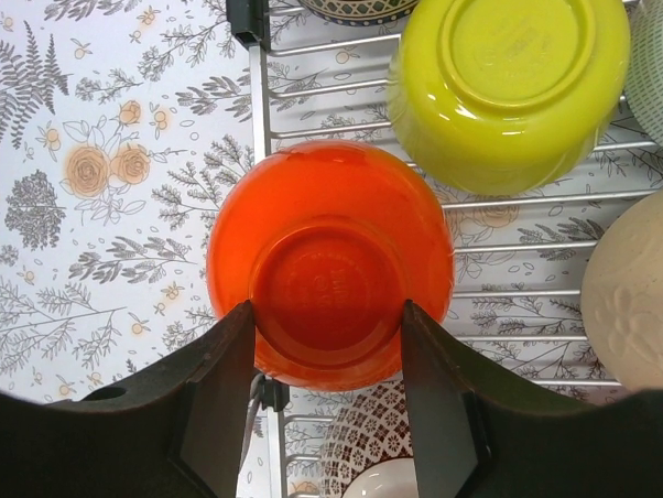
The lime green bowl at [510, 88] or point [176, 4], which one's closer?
The lime green bowl at [510, 88].
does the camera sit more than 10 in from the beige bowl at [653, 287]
Nope.
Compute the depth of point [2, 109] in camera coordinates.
13.8 in.
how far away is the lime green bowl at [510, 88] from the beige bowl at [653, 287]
3.9 in.
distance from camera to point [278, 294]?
5.7 in.
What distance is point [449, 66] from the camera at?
6.9 in.
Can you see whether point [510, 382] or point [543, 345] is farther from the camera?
Point [543, 345].
